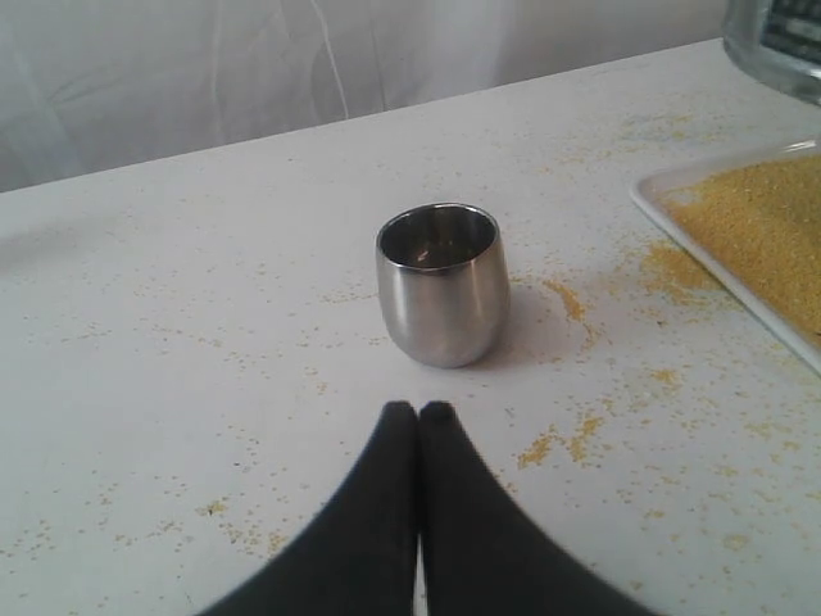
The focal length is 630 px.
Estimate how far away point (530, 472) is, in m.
0.29
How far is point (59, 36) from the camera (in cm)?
65.9
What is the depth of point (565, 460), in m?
0.29
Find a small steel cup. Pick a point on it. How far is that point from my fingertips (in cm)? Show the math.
Where the fingertips would meet: at (417, 448), depth: about 12.0 cm
Small steel cup: at (440, 256), depth: about 36.7 cm
Forward = object depth - fingertip depth = 36.7 - 12.0 = 24.7 cm
Right of the fingertips: about 1.7 cm
Down from the fingertips: about -4.6 cm
Distance = sqrt(forward^2 + right^2 + down^2) = sqrt(24.7^2 + 1.7^2 + (-4.6)^2) = 25.2 cm
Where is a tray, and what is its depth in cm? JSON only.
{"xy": [648, 191], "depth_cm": 48.3}
